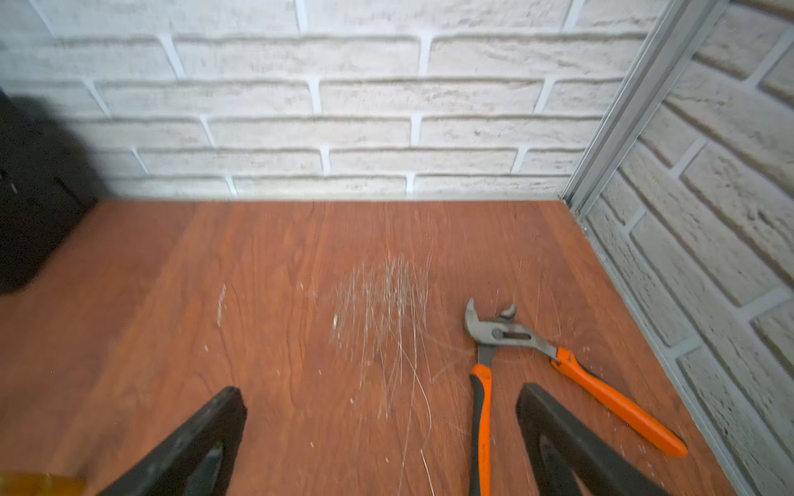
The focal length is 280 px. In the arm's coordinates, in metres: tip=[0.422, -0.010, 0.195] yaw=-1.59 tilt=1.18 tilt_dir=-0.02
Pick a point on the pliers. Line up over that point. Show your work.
Pliers: at (498, 332)
Spot straight below the gripper: (385, 465)
Offset right in the picture ≈ 0.114 m
Offset up in the picture ≈ 0.102 m
Picture right, in the arm's axes = (cos(yaw), sin(yaw)) = (cos(-1.59), sin(-1.59)) = (-0.019, -1.000)
Picture up, in the arm's axes = (-sin(yaw), cos(yaw)) = (1.000, -0.019)
Move = offset right × picture right + offset up × picture up = 0.114 × (-0.019, -1.000) + 0.102 × (1.000, -0.019) = (0.100, -0.116) m
New position = tip + move = (0.422, -0.010) + (0.100, -0.116) = (0.522, -0.126) m
Length of the move = √(0.100² + (-0.116)²) = 0.153 m
Lined up to begin with (within 0.02 m)? 0.153 ≥ 0.02, so no
